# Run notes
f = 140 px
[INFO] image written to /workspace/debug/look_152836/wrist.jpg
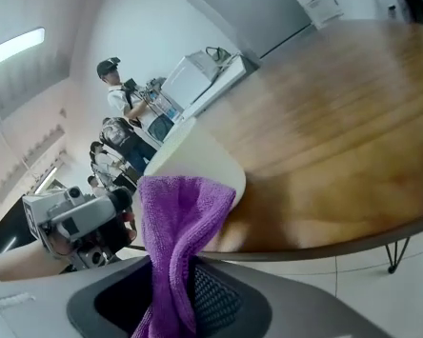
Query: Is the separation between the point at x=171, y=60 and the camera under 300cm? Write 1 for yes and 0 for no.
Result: 1
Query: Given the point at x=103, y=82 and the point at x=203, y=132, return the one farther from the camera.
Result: the point at x=103, y=82
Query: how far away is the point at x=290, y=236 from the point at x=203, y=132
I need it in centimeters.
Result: 11.7cm
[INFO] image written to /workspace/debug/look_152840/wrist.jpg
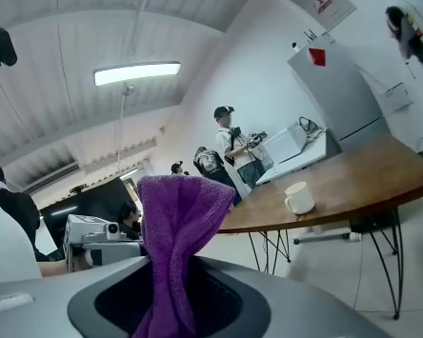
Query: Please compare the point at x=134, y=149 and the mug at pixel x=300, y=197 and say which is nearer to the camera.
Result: the mug at pixel x=300, y=197
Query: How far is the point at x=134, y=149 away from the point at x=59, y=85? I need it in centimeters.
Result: 321.7cm
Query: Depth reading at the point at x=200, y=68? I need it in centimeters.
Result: 269.5cm
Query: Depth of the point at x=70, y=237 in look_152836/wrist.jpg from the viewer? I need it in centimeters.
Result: 10.3cm
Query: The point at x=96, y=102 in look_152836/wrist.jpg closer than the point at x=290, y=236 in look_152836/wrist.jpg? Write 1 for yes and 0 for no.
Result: 0
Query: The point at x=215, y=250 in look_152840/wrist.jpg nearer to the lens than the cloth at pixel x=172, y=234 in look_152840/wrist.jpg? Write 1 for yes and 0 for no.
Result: 0
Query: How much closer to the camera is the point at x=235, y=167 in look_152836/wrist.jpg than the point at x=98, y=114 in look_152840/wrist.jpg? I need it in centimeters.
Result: 194.9cm
